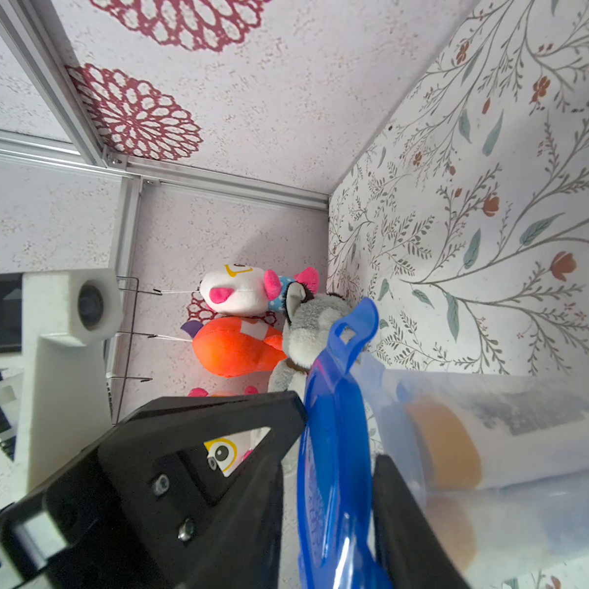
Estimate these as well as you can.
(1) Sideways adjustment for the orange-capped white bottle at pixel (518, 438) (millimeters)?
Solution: right: 71 millimeters
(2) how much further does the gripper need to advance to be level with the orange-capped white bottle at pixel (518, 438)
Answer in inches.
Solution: approx. 1.0 inches
